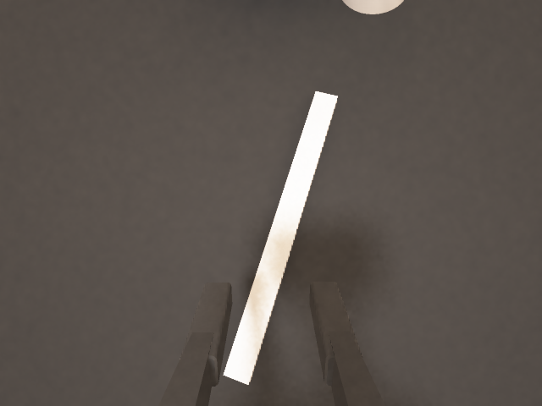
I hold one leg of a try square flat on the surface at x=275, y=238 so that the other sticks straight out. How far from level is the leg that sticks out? 90°
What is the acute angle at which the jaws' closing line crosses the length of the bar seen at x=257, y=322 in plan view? 71°
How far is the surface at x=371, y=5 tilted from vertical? 0°
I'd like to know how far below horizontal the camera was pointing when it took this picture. 75°
